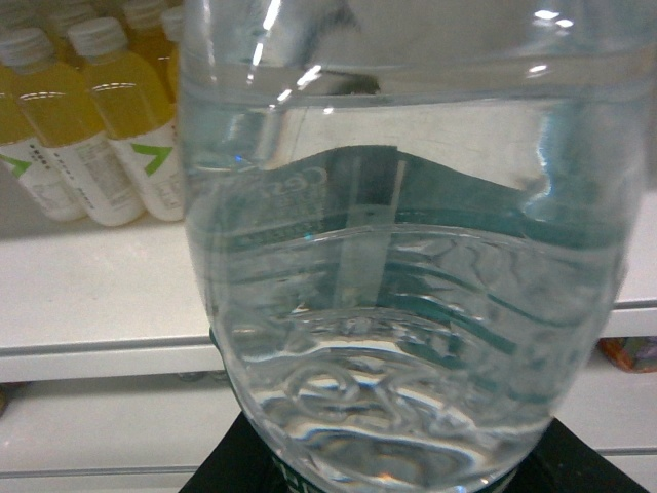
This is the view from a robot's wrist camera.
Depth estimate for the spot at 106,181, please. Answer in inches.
Close to 15.3 in.
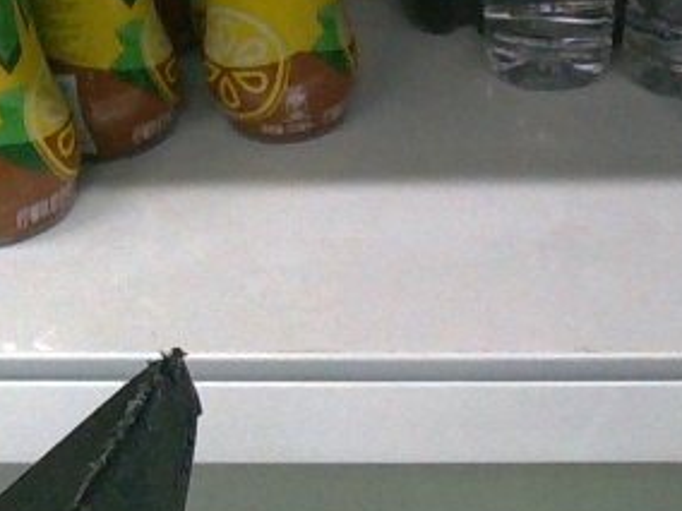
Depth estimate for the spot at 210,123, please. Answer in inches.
Close to 18.2 in.
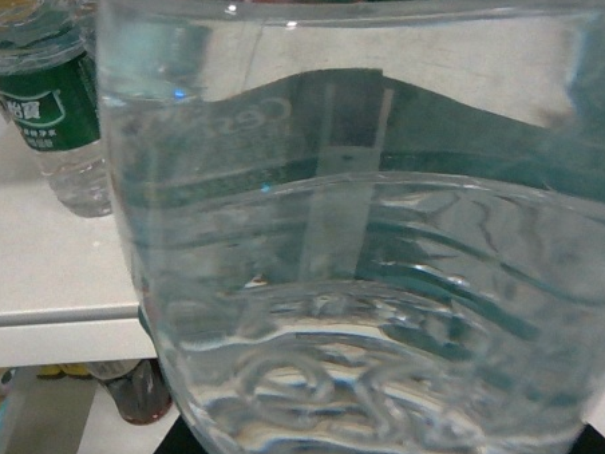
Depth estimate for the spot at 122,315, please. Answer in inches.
Close to 12.7 in.
